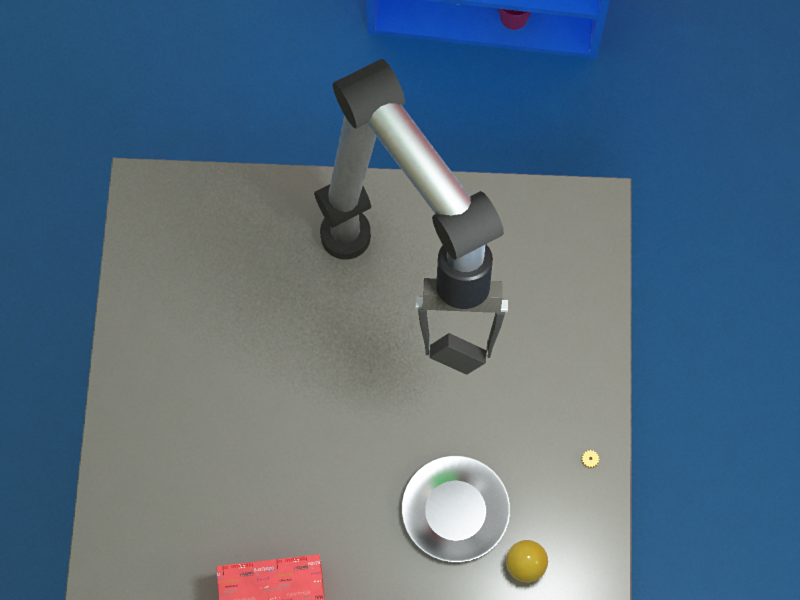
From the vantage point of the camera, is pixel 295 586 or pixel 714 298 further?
pixel 714 298

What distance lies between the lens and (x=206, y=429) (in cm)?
285.4

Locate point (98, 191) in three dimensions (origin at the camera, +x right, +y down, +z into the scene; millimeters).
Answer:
(-659, -237, 3790)

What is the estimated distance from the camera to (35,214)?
3772 millimetres

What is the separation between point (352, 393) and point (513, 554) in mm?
384

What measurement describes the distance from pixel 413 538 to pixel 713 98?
1526 mm

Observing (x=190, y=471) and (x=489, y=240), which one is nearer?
(x=489, y=240)

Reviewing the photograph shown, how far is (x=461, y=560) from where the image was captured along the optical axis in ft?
9.066

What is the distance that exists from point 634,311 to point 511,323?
84.3cm

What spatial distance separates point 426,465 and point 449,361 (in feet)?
1.156

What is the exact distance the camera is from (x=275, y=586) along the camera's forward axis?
8.870ft

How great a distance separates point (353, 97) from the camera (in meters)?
2.187

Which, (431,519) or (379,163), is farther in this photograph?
(379,163)

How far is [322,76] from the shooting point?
3.881m

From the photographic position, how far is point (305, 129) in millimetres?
3838

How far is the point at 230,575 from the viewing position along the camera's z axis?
8.889ft

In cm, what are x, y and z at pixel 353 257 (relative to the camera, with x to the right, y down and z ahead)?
(-7.9, -7.2, 294.4)
